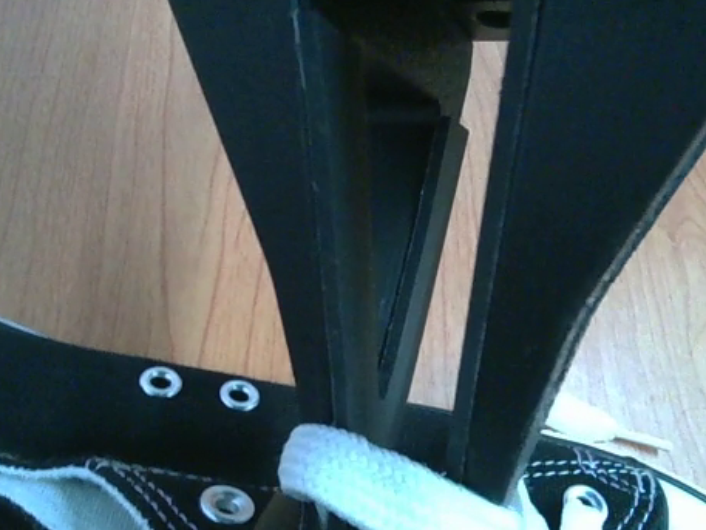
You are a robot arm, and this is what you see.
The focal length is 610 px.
Operator: Is a shoe visible?
Robot: Yep.
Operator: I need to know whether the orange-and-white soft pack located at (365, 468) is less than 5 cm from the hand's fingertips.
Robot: I can't answer that: there isn't an orange-and-white soft pack in the photo.
